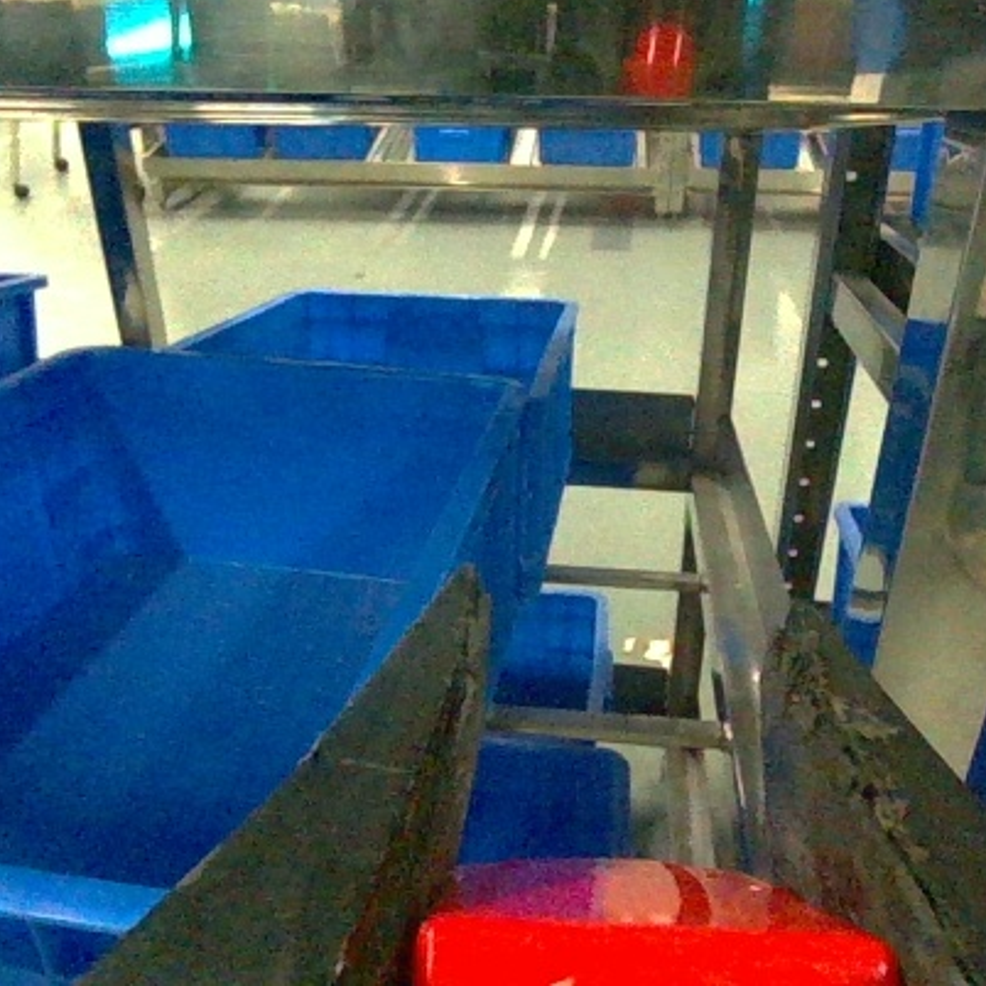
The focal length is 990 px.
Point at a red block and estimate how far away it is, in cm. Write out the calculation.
Pixel: (651, 923)
Edge pixels: (425, 922), (844, 922)
Size in the image = 844 − 425 = 419 px
True size ≈ 3.0 cm
Distance from the camera = focal length × true size ÷ size in the image = 990 × 3.0 ÷ 419 = 7.1 cm
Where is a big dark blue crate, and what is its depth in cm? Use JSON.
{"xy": [84, 594], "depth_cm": 67.4}
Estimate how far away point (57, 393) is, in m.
0.655
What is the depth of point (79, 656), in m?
0.615
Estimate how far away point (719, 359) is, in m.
1.035
